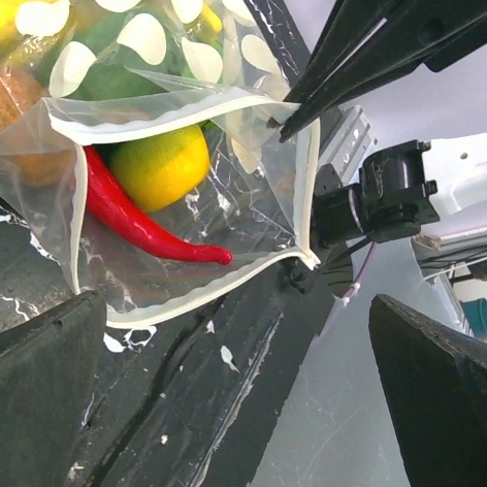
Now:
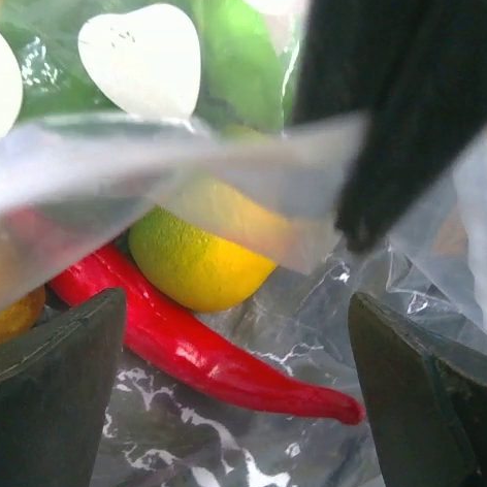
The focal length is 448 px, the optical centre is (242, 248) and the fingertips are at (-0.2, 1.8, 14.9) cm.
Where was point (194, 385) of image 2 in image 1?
[138, 244]
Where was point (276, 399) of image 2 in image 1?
[185, 252]
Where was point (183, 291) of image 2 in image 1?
[142, 190]
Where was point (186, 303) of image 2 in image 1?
[138, 203]
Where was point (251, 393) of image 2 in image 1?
[171, 249]
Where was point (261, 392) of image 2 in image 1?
[177, 249]
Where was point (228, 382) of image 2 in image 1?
[159, 242]
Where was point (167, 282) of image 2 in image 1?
[134, 183]
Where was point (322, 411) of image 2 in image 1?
[210, 257]
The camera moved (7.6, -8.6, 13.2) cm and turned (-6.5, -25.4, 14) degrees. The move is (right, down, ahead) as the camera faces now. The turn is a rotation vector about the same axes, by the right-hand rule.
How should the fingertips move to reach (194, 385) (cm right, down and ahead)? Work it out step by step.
Same point in image 1: (138, 244)
Lens distortion: small
With the camera's turn undone = (138, 244) rotated by (6.5, 25.4, -14) degrees = (334, 193)
Parallax in y = 193 - 385 = -192 px
Pixels from centre = 193 - 248 = -55 px
Depth = (focal length * move down - pixels from centre * move ahead) / parallax = (448 * (-8.6) - (-55) * 13.2) / (-192) = (-3852.8 - (-726)) / (-192) = -3126.8 / (-192) = 16.3 cm
Right of the camera = (x - centre x) * depth / focal length = (194 - 242) * 16.3 / 448 = -1.7 cm
Down from the camera = (y - centre y) * depth / focal length = (385 - 248) * 16.3 / 448 = 5.0 cm
Offset = (right, down, depth) - fingertips = (-1.7, 5.0, 16.3) - (-0.2, 1.8, 14.9) = (-1.5, 3.2, 1.4) cm
Would closing now pinch that exact spot? no
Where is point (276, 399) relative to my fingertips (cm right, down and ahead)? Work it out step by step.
Same point in image 1: (185, 252)
Lens distortion: small
With the camera's turn undone = (185, 252) rotated by (6.5, 25.4, -14) degrees = (383, 189)
Parallax in y = 189 - 399 = -210 px
Pixels from centre = 189 - 248 = -59 px
Depth = (focal length * move down - pixels from centre * move ahead) / parallax = (448 * (-8.6) - (-59) * 13.2) / (-210) = (-3852.8 - (-778.8)) / (-210) = -3074 / (-210) = 14.6 cm
Right of the camera = (x - centre x) * depth / focal length = (276 - 242) * 14.6 / 448 = 1.1 cm
Down from the camera = (y - centre y) * depth / focal length = (399 - 248) * 14.6 / 448 = 4.9 cm
Offset = (right, down, depth) - fingertips = (1.1, 4.9, 14.6) - (-0.2, 1.8, 14.9) = (1.3, 3.1, -0.3) cm
Would closing now pinch that exact spot? maybe
